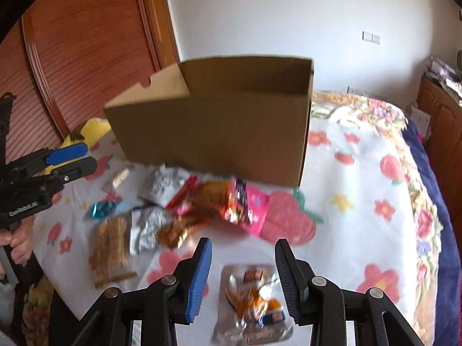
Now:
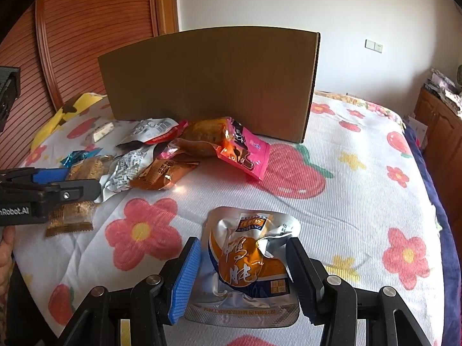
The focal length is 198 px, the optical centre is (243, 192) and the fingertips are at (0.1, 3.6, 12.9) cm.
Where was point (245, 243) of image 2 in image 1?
[251, 292]
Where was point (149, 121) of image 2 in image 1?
[164, 174]
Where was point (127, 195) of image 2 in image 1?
[158, 250]
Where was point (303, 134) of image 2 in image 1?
[300, 179]
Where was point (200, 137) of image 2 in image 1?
[208, 199]
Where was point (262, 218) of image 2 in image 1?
[259, 271]
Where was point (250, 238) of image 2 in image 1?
[254, 288]
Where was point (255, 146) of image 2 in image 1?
[255, 202]
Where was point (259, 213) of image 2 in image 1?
[258, 267]
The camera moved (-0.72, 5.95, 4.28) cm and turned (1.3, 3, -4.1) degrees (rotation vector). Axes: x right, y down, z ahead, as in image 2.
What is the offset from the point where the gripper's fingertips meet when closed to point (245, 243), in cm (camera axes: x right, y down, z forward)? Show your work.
Match in image 1: (251, 292)
Lens distortion: too large to triangulate
Depth ~ 10.9 cm
Right of the camera = (x - centre x) * depth / focal length = (245 - 243) * 10.9 / 198 = 0.1 cm
Down from the camera = (y - centre y) * depth / focal length = (243 - 192) * 10.9 / 198 = 2.8 cm
Offset = (right, down, depth) - fingertips = (0.1, 2.8, 10.9) - (0.1, 3.6, 12.9) = (0.0, -0.8, -2.0) cm
Between the fingers? maybe
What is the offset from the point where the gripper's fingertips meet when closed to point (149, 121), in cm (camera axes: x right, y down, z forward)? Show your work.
Match in image 1: (164, 174)
Lens distortion: too large to triangulate
Depth ~ 21.4 cm
Right of the camera ~ -11.6 cm
Down from the camera ~ -8.8 cm
Offset = (right, down, depth) - fingertips = (-11.6, -8.8, 21.4) - (0.1, 3.6, 12.9) = (-11.7, -12.4, 8.5) cm
Between the fingers? no
